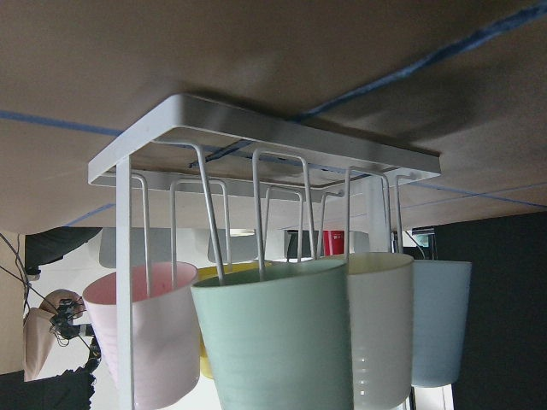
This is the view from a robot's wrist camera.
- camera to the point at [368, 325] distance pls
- approximately 21.5 cm
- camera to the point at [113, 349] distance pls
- approximately 24.9 cm
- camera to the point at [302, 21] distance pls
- approximately 12.7 cm
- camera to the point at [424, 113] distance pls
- approximately 21.4 cm
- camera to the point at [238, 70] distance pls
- approximately 15.6 cm
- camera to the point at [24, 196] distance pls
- approximately 35.3 cm
